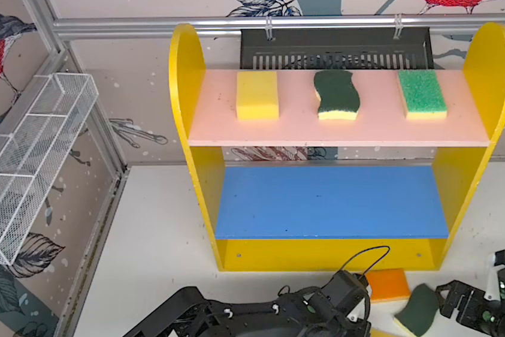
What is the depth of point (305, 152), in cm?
125.8
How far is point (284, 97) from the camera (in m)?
0.770
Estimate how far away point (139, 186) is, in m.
1.206
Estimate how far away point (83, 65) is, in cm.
103.1
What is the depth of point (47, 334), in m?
0.945
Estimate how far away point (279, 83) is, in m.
0.779
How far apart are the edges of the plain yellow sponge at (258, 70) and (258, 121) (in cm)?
10.2
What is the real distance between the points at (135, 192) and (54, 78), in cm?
37.4
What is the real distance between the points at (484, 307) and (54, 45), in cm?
102.4
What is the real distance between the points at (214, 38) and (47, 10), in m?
0.342
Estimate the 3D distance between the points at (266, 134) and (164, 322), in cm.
33.8
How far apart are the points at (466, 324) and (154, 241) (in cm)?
73.1
